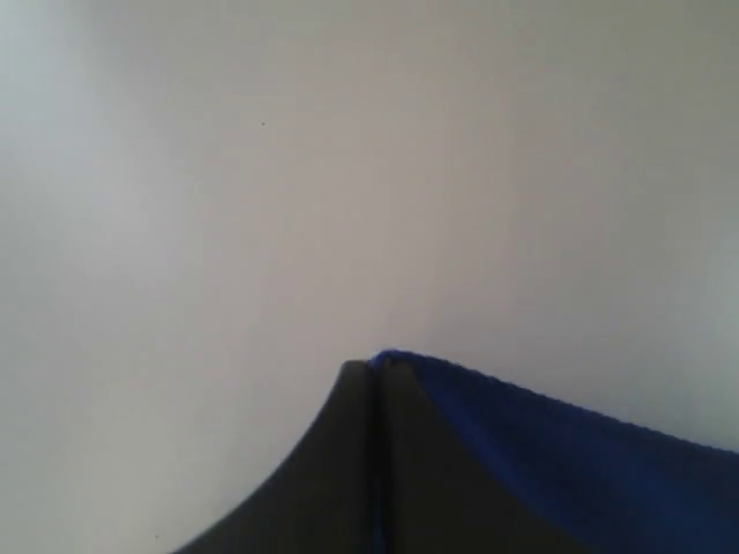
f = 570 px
> Checking: how far is point x=118, y=357 from my camera right now?
1. 0.491m
2. 0.193m
3. 0.308m
4. 0.783m
2
> Checking: how far is point x=118, y=357 from point x=634, y=49?
1. 0.256m
2. 0.123m
3. 0.532m
4. 0.059m
1
> Compare the depth of point x=411, y=259 and point x=319, y=420; which is closer to the camera?
1. point x=319, y=420
2. point x=411, y=259
1
> Depth comparison between point x=97, y=394 and point x=77, y=44: which is farther?
1. point x=97, y=394
2. point x=77, y=44
2
